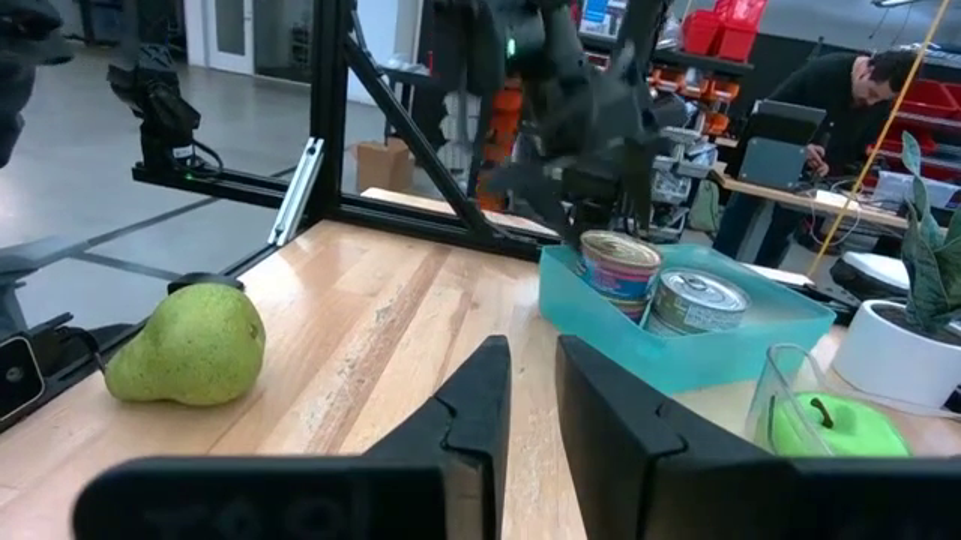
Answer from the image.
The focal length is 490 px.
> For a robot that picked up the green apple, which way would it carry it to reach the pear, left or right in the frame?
left
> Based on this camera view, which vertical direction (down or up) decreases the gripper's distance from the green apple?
down
